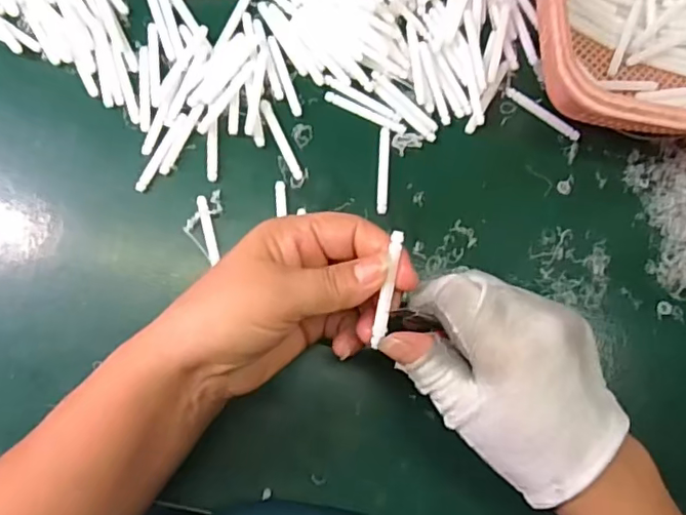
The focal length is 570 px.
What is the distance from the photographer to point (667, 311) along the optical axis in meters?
0.38

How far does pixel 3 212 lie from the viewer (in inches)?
14.57

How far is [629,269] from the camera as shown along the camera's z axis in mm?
384

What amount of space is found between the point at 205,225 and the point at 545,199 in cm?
22.9

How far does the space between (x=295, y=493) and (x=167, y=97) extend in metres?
0.27

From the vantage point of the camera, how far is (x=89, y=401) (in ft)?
0.93

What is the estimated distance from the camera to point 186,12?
393 mm

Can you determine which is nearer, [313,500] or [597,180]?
[313,500]

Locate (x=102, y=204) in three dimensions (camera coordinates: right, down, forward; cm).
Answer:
(-15.6, -3.4, 37.4)

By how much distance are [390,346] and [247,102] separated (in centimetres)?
20.2

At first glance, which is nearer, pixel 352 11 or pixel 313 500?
pixel 313 500

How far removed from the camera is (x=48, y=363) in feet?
1.20

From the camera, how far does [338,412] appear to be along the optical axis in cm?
36.4

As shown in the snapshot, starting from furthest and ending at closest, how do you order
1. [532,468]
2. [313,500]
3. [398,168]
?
1. [398,168]
2. [313,500]
3. [532,468]

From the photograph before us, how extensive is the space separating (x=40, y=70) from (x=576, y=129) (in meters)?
0.36

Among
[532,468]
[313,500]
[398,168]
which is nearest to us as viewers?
[532,468]

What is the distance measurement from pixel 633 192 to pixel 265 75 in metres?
0.27

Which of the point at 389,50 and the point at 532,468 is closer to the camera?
the point at 532,468

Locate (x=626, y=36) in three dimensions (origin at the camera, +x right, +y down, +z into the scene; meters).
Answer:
(0.196, -0.153, 0.390)

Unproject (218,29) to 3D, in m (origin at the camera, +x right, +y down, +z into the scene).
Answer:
(-0.085, -0.156, 0.393)

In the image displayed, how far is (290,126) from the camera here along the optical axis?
387 mm

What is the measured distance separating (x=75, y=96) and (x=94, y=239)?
0.316 feet

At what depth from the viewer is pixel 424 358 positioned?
0.28 metres
